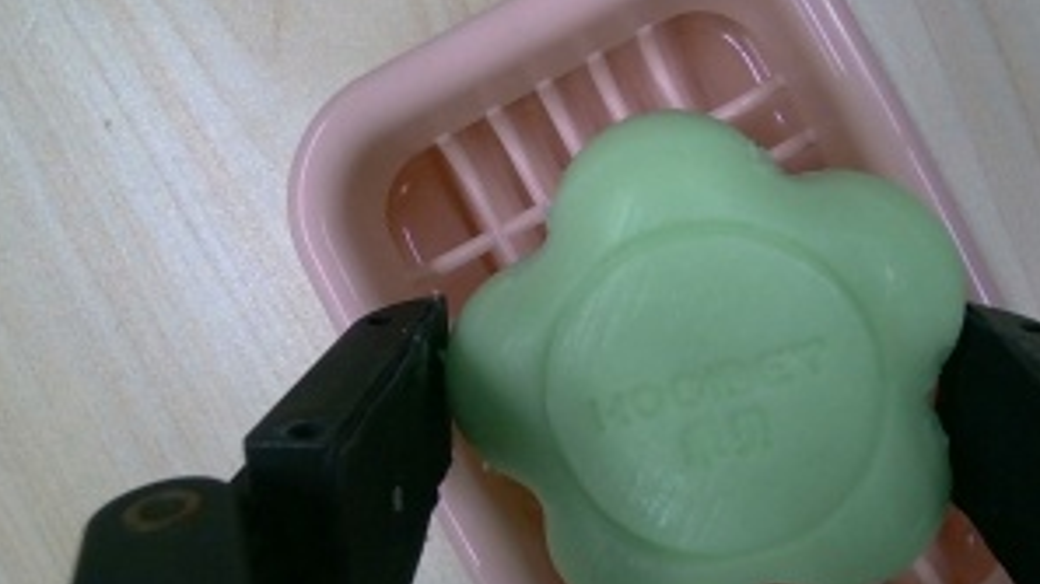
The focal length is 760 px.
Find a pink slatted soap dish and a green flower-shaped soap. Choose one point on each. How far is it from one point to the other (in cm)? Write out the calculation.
Pink slatted soap dish: at (400, 134), depth: about 10.9 cm
Green flower-shaped soap: at (702, 372), depth: about 8.6 cm
Difference in the image plane: about 5.1 cm
Depth difference = 10.9 - 8.6 = 2.3 cm
Total distance = sqrt(difference in the image plane^2 + depth difference^2) = sqrt(5.1^2 + 2.3^2) = 5.6 cm
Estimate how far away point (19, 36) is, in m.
0.14
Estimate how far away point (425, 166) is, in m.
0.12
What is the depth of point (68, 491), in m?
0.14
